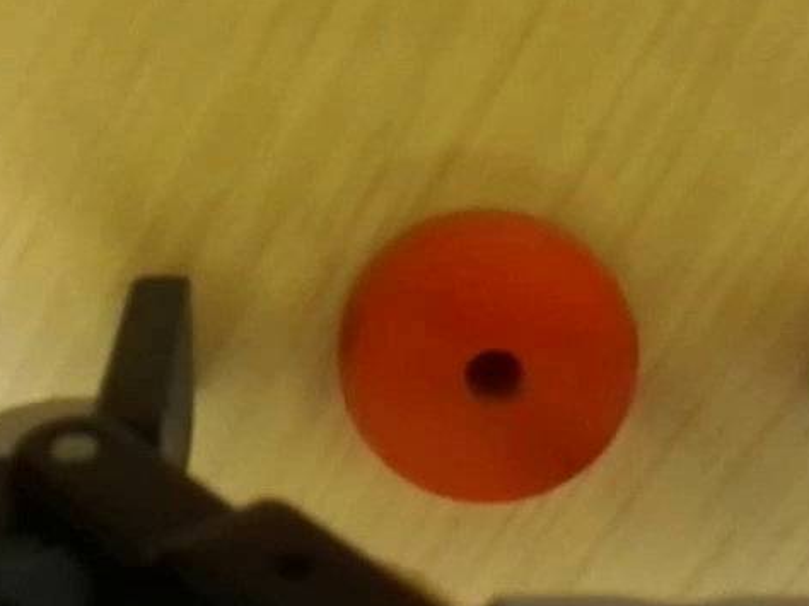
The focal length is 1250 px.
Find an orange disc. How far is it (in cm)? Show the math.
Location: (488, 328)
Opposite edges: (340, 355), (635, 355)
Size in pixels = 635 − 340 = 295 px
True size ≈ 3.6 cm
Distance from the camera = focal length × true size ÷ size in pixels = 1250 × 3.6 ÷ 295 = 15.3 cm
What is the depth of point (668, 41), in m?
0.153
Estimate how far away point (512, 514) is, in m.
0.170
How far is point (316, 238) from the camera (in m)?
0.160
